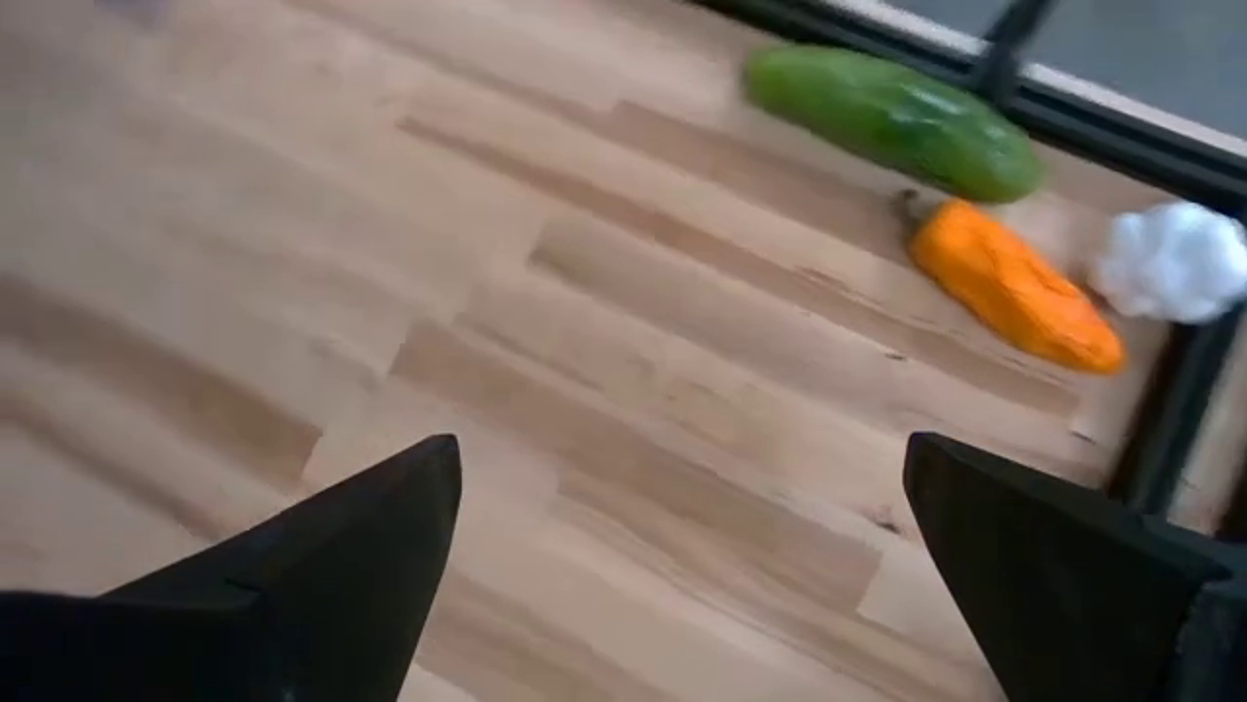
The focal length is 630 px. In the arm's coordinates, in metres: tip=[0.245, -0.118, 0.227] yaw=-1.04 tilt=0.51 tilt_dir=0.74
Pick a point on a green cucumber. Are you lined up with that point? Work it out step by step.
Green cucumber: at (899, 117)
Going straight down, the gripper lands at: (707, 446)
Offset right in the image ≈ 0.100 m
Offset up in the image ≈ 0.165 m
Image right, in the arm's axes = (cos(yaw), sin(yaw)) = (cos(-1.04), sin(-1.04)) = (0.506, -0.862)
Image up, in the arm's axes = (-sin(yaw), cos(yaw)) = (0.862, 0.506)
Move = offset right · image right + offset up · image up = 0.100 · (0.506, -0.862) + 0.165 · (0.862, 0.506) = (0.193, -0.003) m
Target = tip + move = (0.245, -0.118) + (0.193, -0.003) = (0.438, -0.121) m
Length of the move = √(0.193² + (-0.003)²) = 0.193 m
Lined up (within 0.02 m)? 0.193 ≥ 0.02, so no
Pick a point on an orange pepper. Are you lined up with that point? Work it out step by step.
Orange pepper: at (971, 254)
Going straight down, the gripper lands at: (707, 446)
Offset right in the image ≈ 0.133 m
Offset up in the image ≈ 0.095 m
Image right, in the arm's axes = (cos(yaw), sin(yaw)) = (cos(-1.04), sin(-1.04)) = (0.506, -0.862)
Image up, in the arm's axes = (-sin(yaw), cos(yaw)) = (0.862, 0.506)
Move = offset right · image right + offset up · image up = 0.133 · (0.506, -0.862) + 0.095 · (0.862, 0.506) = (0.149, -0.067) m
Target = tip + move = (0.245, -0.118) + (0.149, -0.067) = (0.394, -0.185) m
Length of the move = √(0.149² + (-0.067)²) = 0.163 m
Lined up (within 0.02 m)? 0.163 ≥ 0.02, so no
